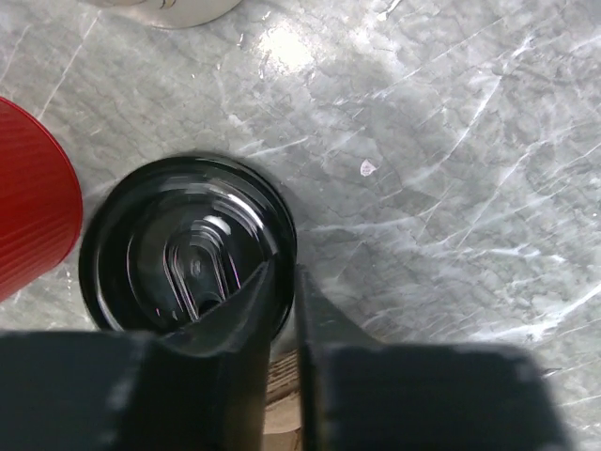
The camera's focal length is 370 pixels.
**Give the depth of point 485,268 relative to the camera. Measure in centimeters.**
I'd say 20.5 centimeters.

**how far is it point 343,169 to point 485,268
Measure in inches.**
Looks like 3.9 inches.

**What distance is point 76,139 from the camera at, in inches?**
Its depth is about 7.3 inches.

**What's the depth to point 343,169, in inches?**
7.4 inches from the camera.

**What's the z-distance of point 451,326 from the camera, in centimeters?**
21.9 centimeters, roughly.

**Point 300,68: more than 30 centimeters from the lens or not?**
no

